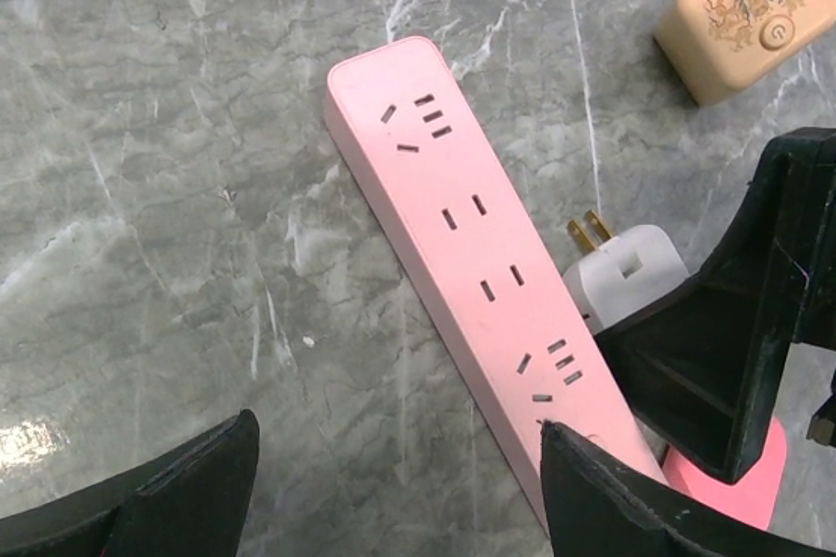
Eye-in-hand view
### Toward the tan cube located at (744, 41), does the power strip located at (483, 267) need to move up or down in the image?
up

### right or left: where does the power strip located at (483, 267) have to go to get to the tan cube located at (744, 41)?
right

